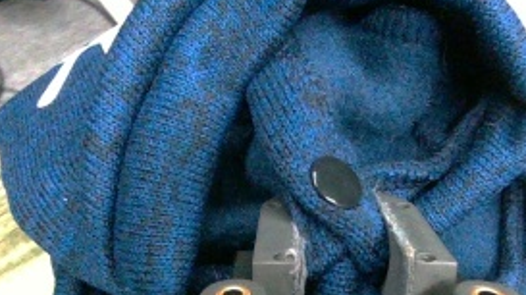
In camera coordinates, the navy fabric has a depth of 90 millimeters.
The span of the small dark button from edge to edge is 12 millimeters.
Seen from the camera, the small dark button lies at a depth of 89 millimeters.
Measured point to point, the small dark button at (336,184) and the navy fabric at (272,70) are 28 millimeters apart.
